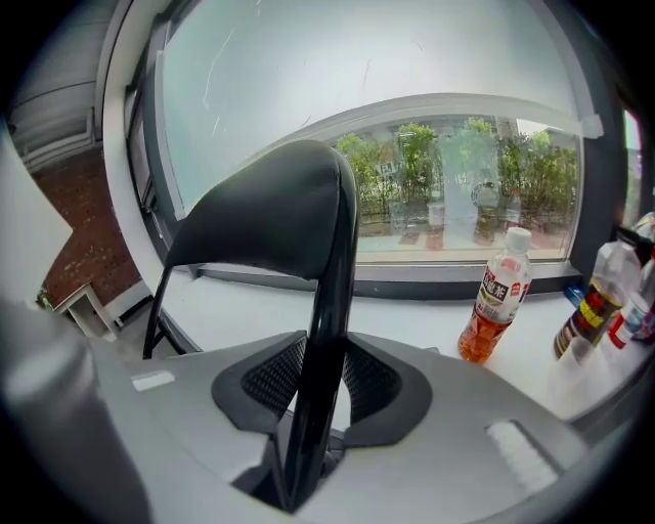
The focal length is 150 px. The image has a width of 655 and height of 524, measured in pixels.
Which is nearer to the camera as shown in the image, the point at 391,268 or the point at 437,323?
the point at 437,323

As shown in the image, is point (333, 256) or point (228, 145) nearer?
point (333, 256)

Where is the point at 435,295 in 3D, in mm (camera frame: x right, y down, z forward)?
(241, 82, 292)

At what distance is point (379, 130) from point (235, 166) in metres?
0.433

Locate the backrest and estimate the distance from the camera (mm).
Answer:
[267,214], 92 mm

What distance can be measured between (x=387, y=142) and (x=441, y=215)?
20.9 centimetres

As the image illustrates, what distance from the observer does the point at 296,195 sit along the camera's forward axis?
0.304 feet

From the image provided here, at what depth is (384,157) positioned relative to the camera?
0.978 feet

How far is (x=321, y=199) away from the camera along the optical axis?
9.2cm

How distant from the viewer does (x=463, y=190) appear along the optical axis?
0.267 meters

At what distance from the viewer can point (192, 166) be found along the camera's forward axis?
19.64 inches

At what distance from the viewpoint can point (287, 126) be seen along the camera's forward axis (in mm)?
309

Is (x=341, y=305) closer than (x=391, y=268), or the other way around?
(x=341, y=305)

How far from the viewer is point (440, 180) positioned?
0.280 metres

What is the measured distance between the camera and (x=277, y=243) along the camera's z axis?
9.4 cm

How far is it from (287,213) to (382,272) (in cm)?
31.6

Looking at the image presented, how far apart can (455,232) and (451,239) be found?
0.020 metres

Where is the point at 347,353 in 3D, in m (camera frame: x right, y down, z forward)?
(0.015, 0.064, 0.093)
